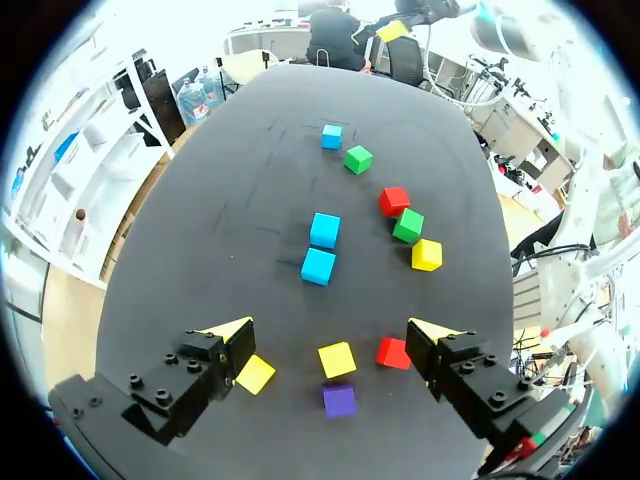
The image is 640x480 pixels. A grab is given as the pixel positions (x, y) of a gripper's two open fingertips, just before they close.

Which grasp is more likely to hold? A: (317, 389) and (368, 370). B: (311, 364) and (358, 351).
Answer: B

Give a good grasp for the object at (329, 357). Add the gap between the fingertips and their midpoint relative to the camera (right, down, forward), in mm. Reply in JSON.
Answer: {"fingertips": [[311, 363], [357, 350]], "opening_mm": 52, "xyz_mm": [6, 122, 205]}

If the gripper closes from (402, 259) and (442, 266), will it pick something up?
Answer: Yes

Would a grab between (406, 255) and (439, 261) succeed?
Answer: Yes

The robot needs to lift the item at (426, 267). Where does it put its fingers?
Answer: [[401, 255], [443, 263]]

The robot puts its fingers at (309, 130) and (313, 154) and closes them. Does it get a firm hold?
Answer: No

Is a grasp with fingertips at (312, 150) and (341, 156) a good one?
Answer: No

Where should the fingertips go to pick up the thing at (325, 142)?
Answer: [[316, 138], [345, 143]]

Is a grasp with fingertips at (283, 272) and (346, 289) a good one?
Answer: Yes

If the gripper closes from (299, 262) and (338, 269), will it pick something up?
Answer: Yes

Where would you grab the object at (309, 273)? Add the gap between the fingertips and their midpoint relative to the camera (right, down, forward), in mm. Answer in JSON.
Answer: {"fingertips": [[296, 264], [339, 277]], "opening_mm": 52, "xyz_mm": [-14, 31, 244]}

